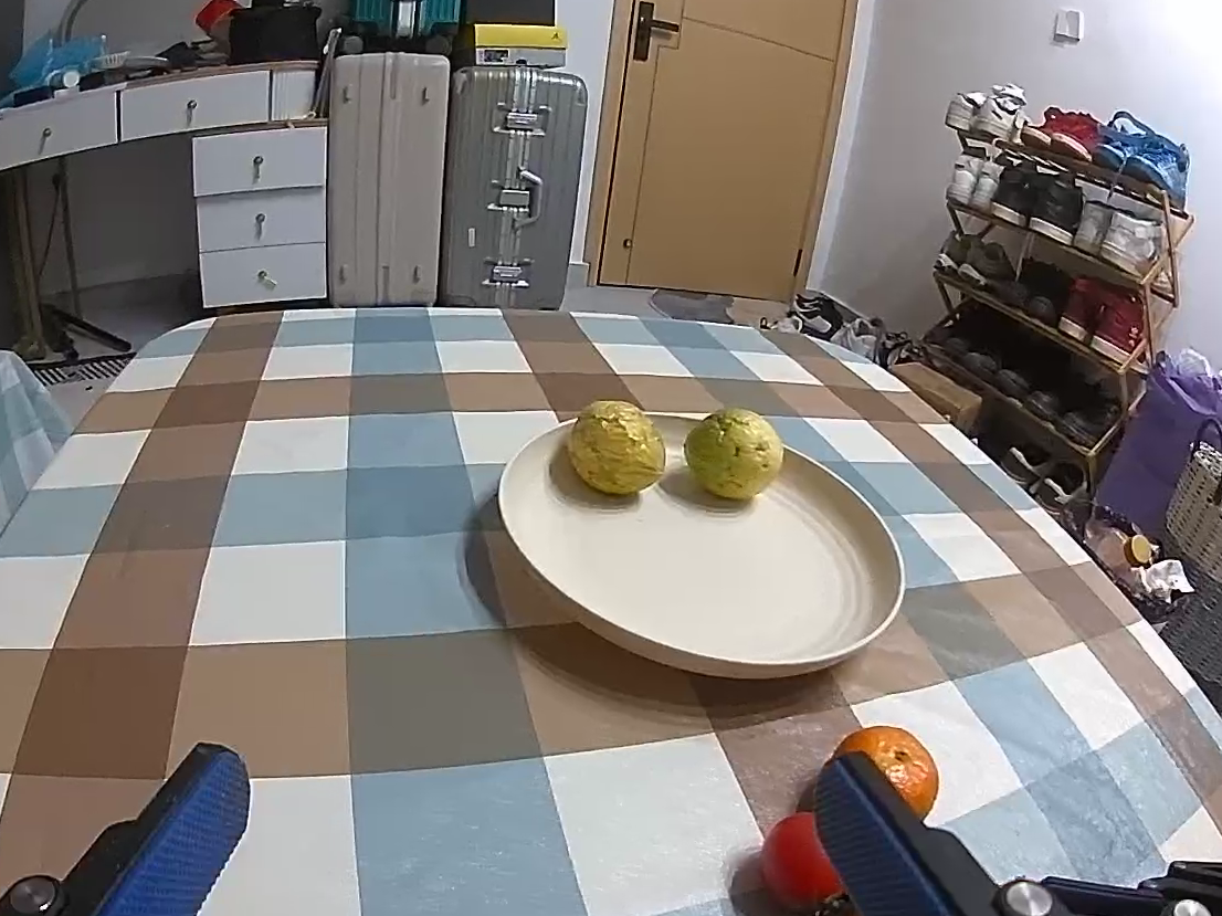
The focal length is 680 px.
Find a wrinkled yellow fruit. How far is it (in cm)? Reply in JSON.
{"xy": [617, 446], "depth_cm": 33.1}
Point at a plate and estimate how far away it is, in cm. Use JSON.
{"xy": [770, 586], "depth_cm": 31.3}
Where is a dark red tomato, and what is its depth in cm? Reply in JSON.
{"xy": [801, 875], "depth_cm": 17.3}
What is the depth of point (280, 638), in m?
0.260
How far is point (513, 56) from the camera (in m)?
1.465
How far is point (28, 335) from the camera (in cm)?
160.1
